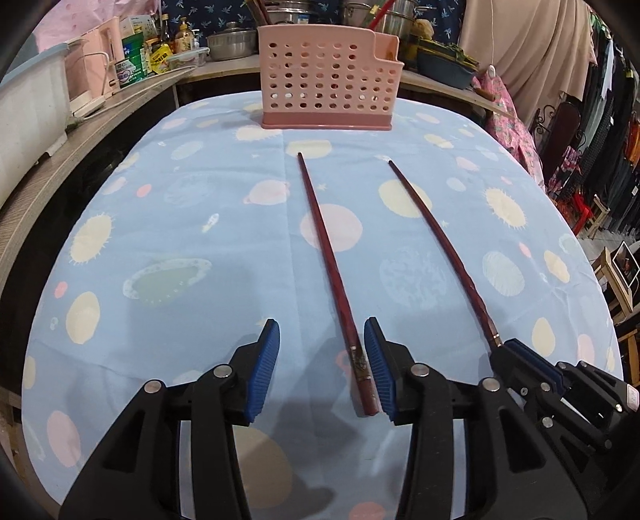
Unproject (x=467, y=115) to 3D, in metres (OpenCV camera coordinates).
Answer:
(0.554, -0.545, 0.690)

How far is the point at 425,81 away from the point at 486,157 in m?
0.468

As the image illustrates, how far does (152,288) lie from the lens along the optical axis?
0.142 metres

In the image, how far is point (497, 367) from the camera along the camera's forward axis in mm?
117

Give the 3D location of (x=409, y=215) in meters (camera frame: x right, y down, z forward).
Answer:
(0.076, -0.038, 0.199)

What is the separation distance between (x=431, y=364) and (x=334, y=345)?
6.0 centimetres

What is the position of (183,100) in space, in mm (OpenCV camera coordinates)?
(-420, -485, 547)

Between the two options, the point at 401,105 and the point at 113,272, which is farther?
the point at 401,105

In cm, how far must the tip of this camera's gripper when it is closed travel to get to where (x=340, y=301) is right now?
2.2

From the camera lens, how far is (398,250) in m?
0.175

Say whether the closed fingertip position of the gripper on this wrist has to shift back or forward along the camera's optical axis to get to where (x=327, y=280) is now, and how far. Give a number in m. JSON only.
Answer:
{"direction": "forward", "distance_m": 0.026}

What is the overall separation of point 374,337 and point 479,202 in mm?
214

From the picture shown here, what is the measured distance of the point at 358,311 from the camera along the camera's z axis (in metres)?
0.145

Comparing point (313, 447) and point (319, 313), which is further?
point (319, 313)

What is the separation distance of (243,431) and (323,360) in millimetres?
60

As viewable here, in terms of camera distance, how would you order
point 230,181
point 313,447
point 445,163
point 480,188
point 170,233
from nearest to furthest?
point 313,447
point 170,233
point 230,181
point 480,188
point 445,163

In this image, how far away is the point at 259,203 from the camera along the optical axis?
7.72 inches

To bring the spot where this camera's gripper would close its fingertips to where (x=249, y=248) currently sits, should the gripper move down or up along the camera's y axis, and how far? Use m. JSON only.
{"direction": "up", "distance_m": 0.042}

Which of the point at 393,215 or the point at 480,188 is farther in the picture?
the point at 480,188

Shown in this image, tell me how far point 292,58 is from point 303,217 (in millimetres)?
207

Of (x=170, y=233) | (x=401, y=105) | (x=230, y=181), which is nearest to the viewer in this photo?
(x=170, y=233)

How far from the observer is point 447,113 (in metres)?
0.427

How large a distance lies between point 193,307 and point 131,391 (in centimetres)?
7.2

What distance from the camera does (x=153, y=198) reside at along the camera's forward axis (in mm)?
197

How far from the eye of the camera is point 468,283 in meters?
0.159

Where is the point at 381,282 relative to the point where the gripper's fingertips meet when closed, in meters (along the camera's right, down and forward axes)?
(0.040, -0.020, 0.028)

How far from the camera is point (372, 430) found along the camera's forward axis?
0.103m
